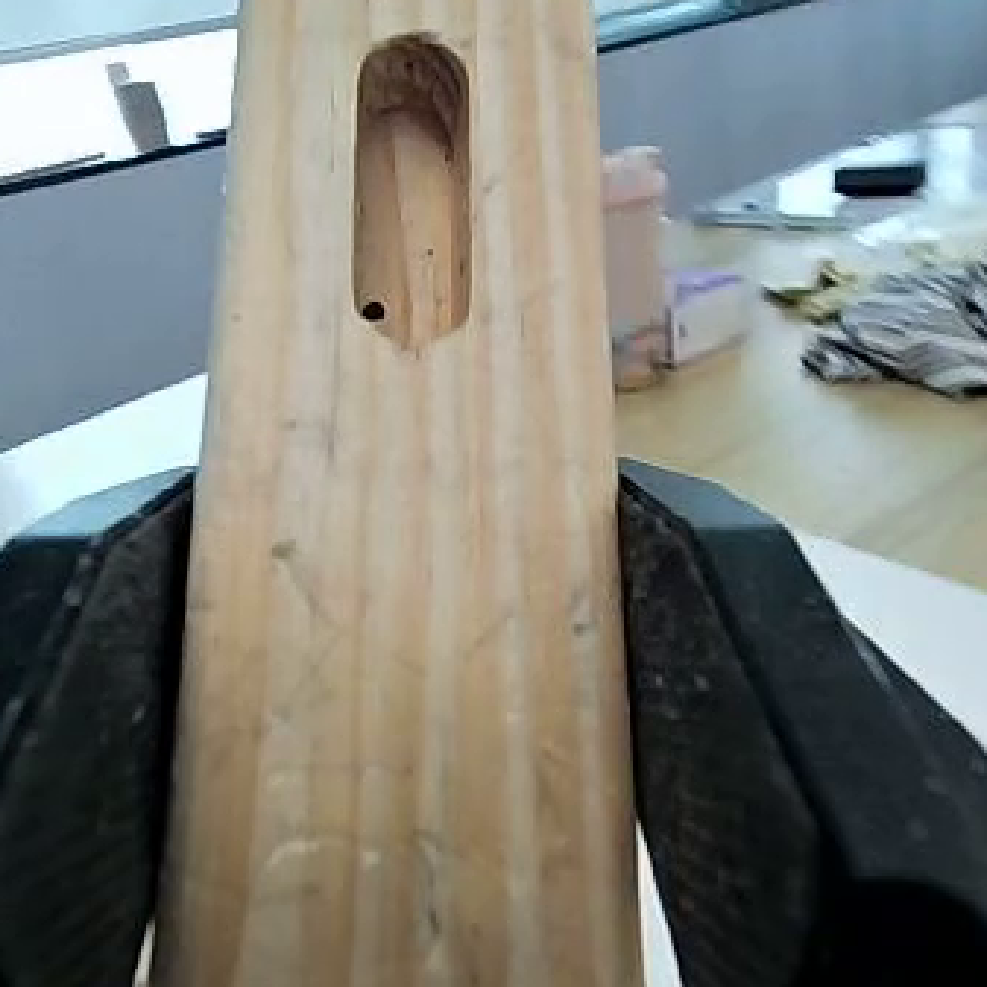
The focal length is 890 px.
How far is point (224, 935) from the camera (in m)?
0.071
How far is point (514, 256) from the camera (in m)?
0.088
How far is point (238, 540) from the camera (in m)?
0.079
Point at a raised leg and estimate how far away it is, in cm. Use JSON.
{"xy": [414, 24], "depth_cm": 9.5}
